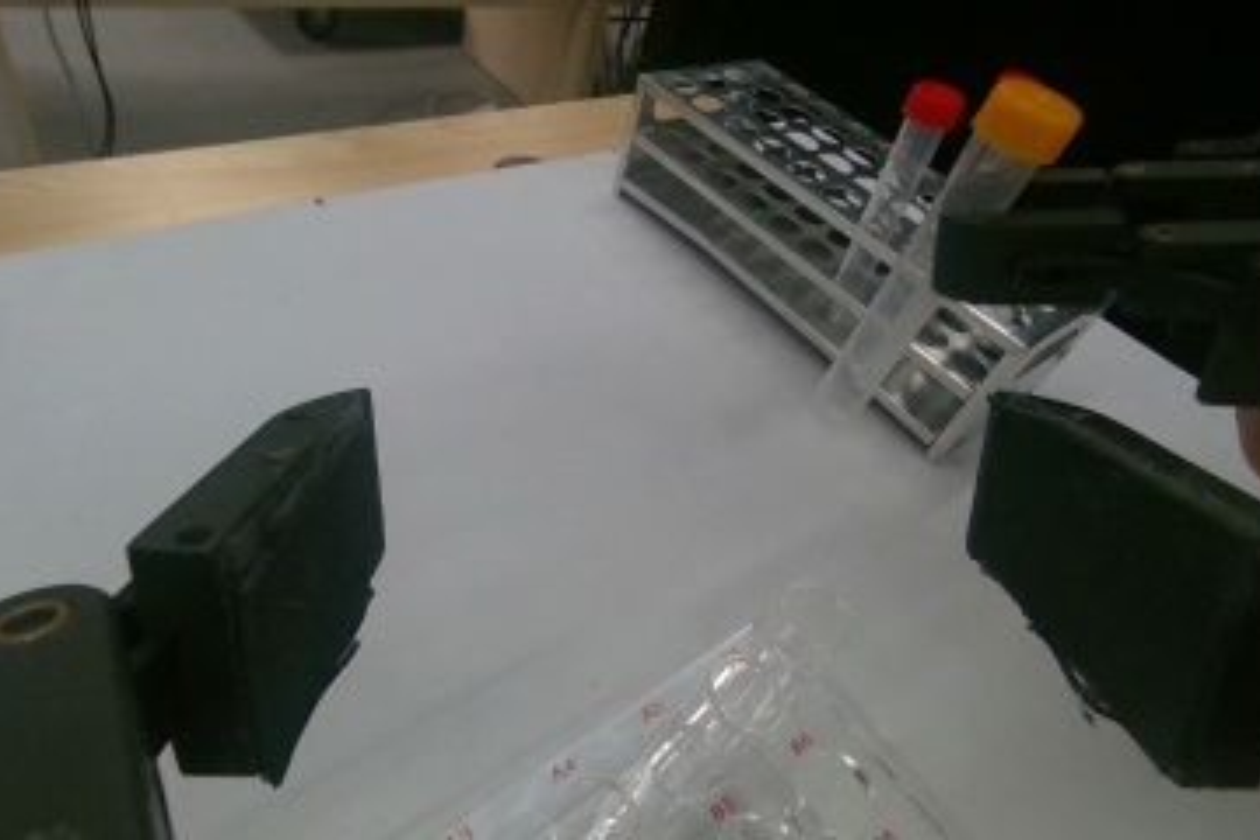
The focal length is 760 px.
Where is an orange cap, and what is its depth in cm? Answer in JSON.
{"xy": [1027, 120], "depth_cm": 17.5}
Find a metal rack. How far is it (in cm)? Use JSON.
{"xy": [771, 141], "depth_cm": 38.9}
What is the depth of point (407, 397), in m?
0.312
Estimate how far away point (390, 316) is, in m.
0.343
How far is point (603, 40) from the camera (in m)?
1.838
